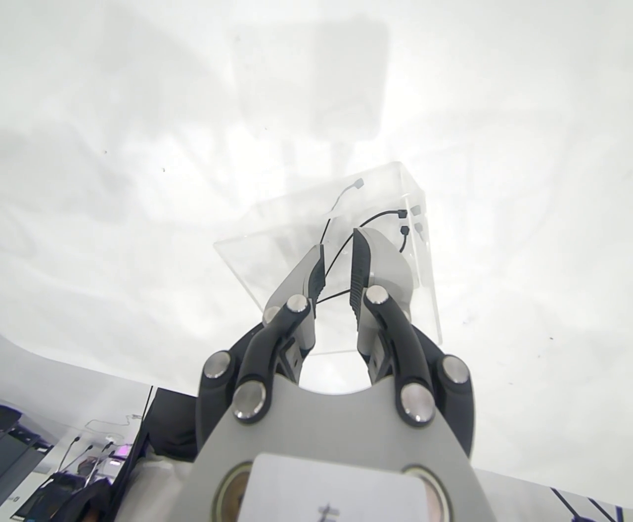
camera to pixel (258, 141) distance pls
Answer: 11.5 centimetres
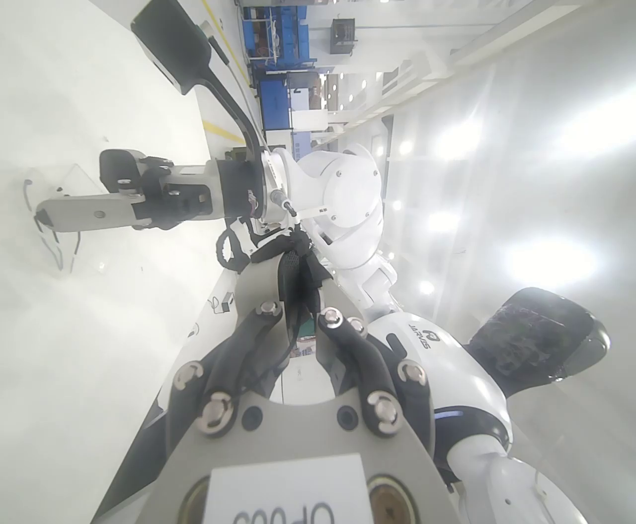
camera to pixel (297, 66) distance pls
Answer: 484.4 centimetres
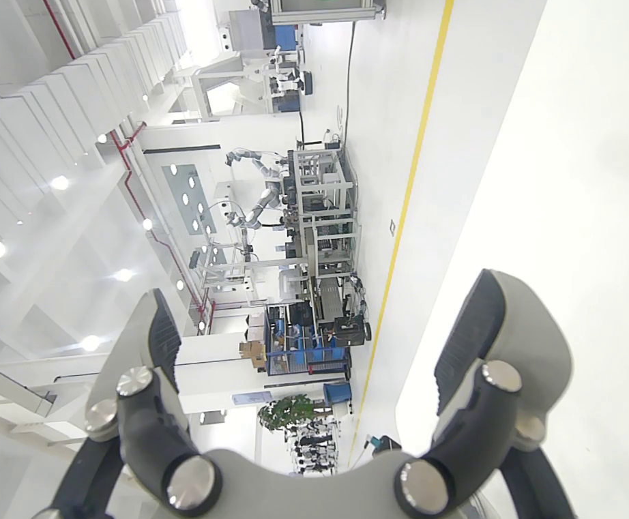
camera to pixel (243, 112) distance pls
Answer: 618.0 centimetres
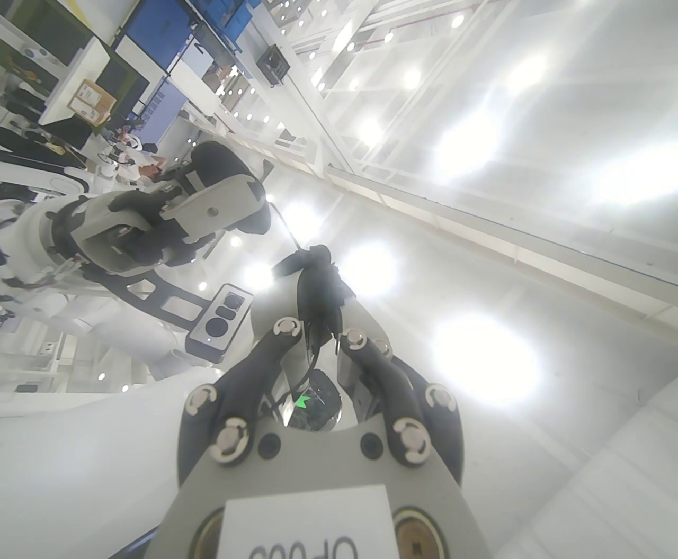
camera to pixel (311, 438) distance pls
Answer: 6.4 centimetres
